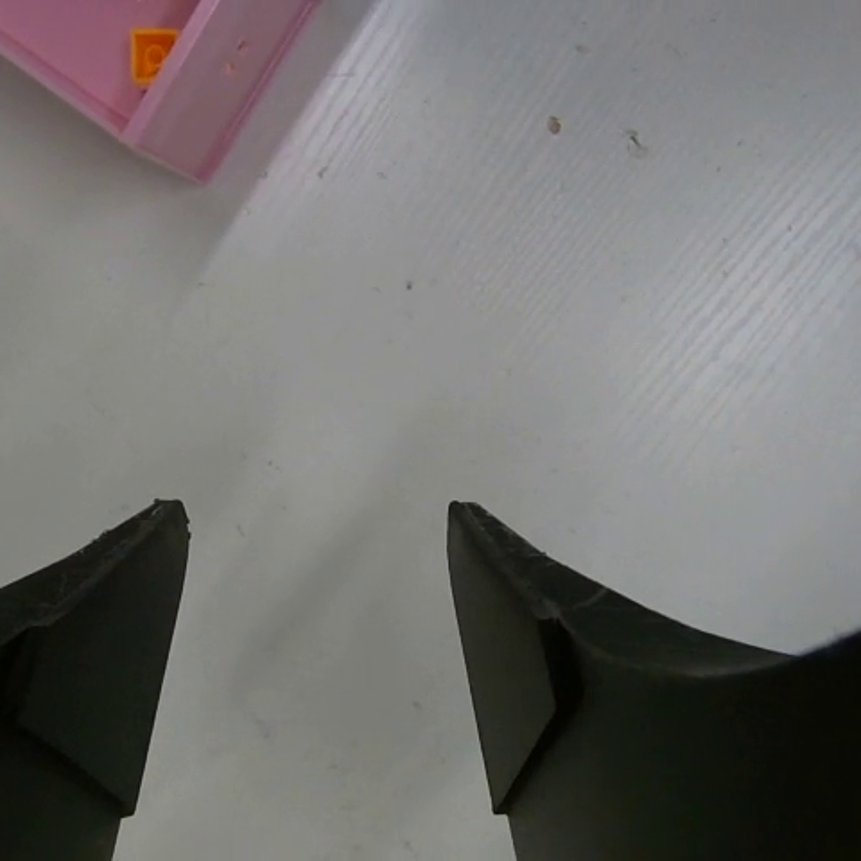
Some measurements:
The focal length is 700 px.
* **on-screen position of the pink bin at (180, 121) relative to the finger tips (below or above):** above
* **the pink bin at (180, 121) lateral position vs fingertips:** 37mm left
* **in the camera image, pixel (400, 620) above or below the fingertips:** below
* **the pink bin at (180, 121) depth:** 188mm
